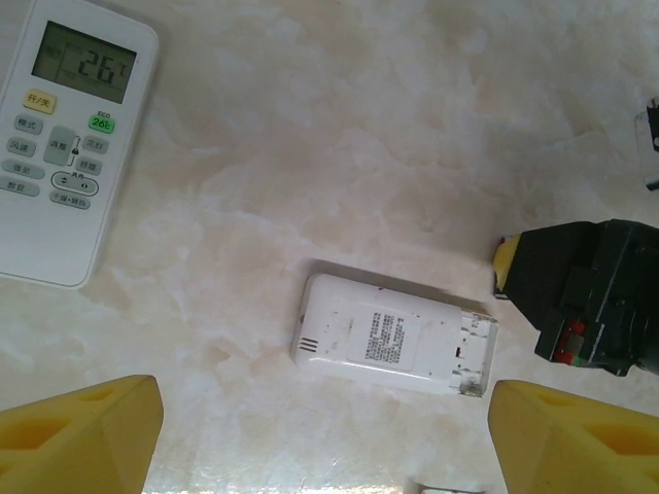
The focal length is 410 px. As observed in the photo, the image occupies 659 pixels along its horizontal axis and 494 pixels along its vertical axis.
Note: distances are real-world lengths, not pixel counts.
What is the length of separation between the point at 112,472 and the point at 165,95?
0.188m

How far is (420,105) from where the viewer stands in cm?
25.8

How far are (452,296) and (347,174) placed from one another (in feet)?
0.338

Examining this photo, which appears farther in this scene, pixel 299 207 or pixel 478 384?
pixel 478 384

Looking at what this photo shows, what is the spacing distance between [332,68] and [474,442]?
250 mm

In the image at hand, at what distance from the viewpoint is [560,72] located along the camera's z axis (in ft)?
0.978

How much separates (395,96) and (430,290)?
0.407 ft

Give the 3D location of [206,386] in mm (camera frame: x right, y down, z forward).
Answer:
(-60, 71, 209)

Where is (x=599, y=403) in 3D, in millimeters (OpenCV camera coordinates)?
(53, 29, 77)

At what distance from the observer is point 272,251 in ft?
0.734

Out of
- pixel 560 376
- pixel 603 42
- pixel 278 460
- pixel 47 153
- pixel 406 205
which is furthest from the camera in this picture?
pixel 603 42

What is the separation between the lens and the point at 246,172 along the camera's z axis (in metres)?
0.222

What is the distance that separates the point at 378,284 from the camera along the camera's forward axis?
24.3cm

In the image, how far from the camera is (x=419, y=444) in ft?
0.808

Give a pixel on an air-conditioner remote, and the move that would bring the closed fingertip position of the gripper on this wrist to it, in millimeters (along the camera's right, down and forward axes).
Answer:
(72,134), offset (-114, -87, 87)

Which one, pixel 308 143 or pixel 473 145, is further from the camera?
pixel 473 145

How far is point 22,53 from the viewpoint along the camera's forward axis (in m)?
0.177

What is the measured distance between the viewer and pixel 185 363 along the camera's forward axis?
0.679 feet

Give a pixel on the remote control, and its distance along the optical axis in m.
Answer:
(396, 334), 0.225 m
